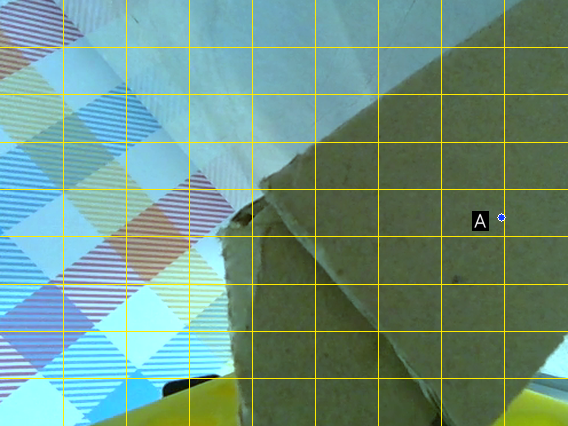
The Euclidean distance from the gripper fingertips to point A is 48 mm.
